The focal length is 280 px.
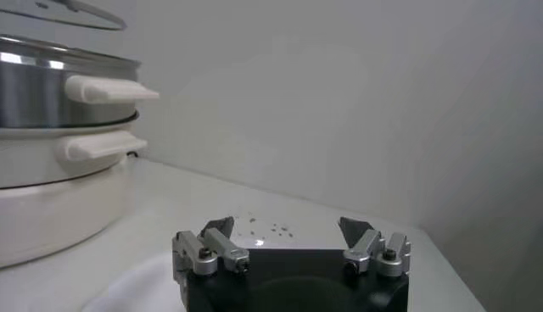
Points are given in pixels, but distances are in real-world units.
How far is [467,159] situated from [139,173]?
632mm

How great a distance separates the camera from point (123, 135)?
1.080 feet

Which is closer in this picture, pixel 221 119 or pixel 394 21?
pixel 394 21

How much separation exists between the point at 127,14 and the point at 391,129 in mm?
601

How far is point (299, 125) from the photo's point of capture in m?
0.566

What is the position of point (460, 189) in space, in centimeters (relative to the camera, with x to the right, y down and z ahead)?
(35.1, 5.7, 52.8)

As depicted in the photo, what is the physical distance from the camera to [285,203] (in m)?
0.563

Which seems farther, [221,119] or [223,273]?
[221,119]

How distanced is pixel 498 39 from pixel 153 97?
1.792 ft

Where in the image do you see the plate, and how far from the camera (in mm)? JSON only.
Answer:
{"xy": [140, 288], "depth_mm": 266}

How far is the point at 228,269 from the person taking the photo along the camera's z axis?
0.146 metres

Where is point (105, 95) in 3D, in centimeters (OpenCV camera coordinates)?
(-15.7, -5.9, 26.0)

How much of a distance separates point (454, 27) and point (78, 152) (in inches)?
22.71

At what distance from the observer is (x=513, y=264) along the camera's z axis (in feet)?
1.759

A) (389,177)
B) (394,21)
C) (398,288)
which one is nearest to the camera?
(398,288)

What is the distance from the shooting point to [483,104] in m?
0.489

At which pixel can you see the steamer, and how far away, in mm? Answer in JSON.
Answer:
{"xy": [51, 93], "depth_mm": 253}

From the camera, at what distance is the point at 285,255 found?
0.538 feet

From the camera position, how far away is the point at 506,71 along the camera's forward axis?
0.472 meters
